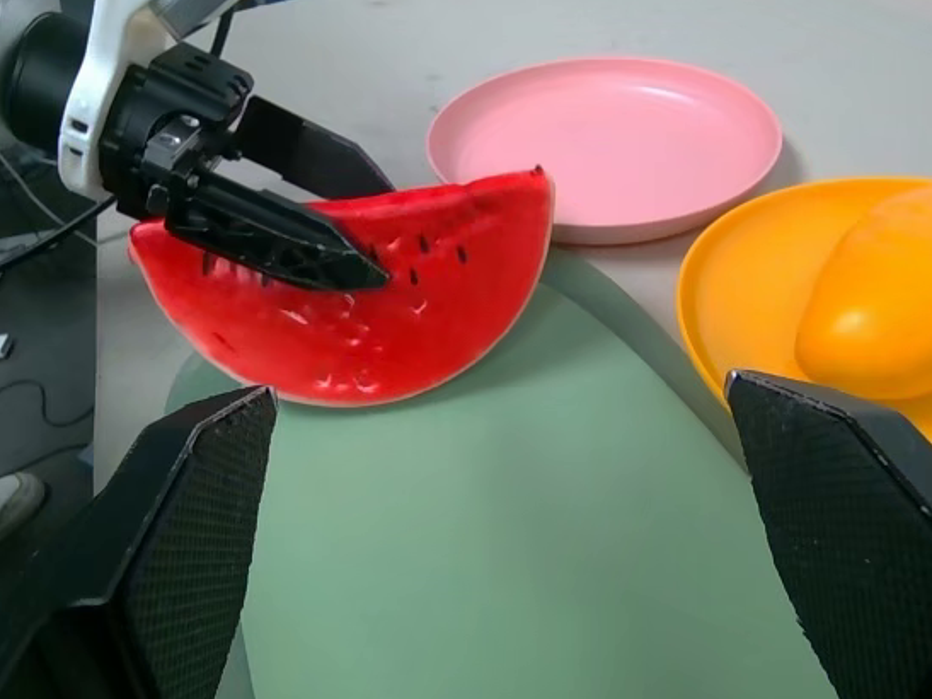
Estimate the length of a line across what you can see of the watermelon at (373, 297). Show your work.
Actual size ≈ 13.8 cm
Endpoints: (175, 324), (538, 275)
Size in pixels = √((538 - 175)² + (324 - 275)²) = 366 px
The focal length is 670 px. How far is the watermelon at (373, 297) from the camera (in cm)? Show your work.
Distance = focal length × actual size / size in pixels = 670 × 13.8 / 366 = 25.3 cm
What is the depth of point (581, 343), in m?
0.28
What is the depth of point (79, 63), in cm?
23.7
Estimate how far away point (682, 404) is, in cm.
25.2
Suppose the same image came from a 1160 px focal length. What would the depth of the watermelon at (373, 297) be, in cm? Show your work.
Distance = focal length × actual size / size in pixels = 1160 × 13.8 / 366 = 43.7 cm
